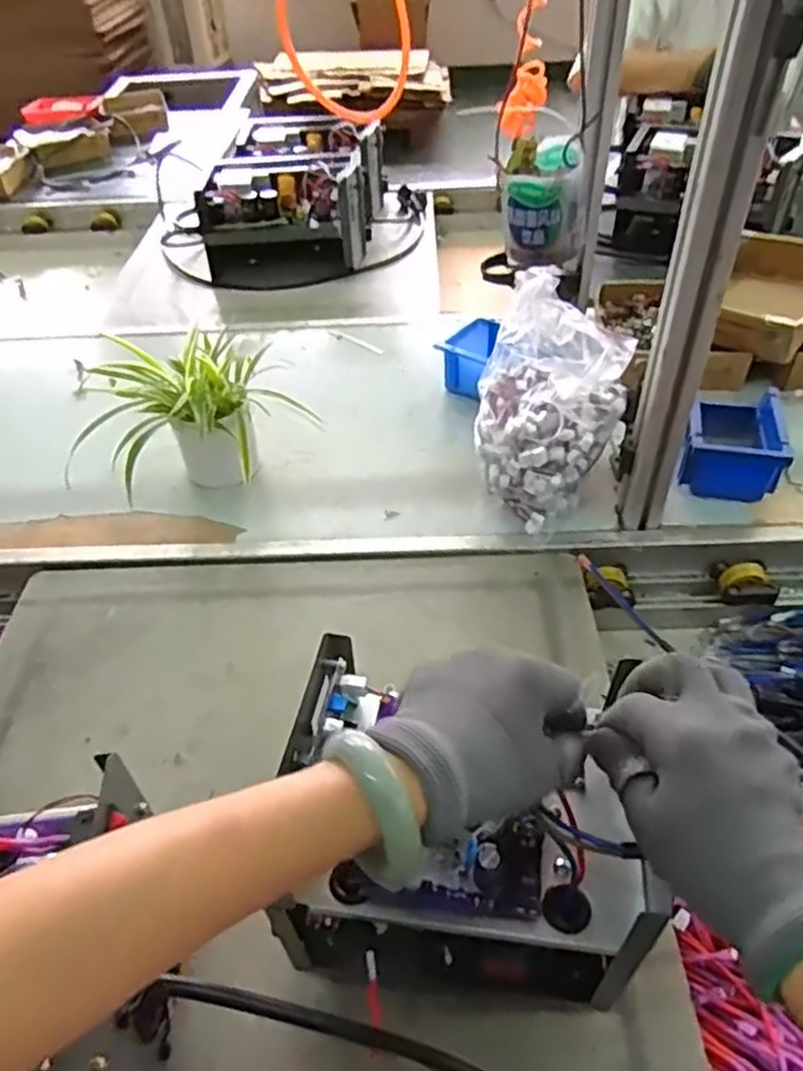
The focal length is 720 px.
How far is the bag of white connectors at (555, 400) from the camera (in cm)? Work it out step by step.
Edge pixels: (553, 267), (531, 533)
Real span: about 28.8 cm
Span in pixels = sqrt((553 - 531)^2 + (533 - 267)^2) = 267 px
Depth = focal length * real span / span in pixels = 720 * 28.8 / 267 = 77.7 cm
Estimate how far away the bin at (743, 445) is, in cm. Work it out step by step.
Edge pixels: (681, 458), (794, 457)
Real span: about 12.8 cm
Span in pixels = sqrt((794 - 681)^2 + (458 - 457)^2) = 113 px
Depth = focal length * real span / span in pixels = 720 * 12.8 / 113 = 81.6 cm
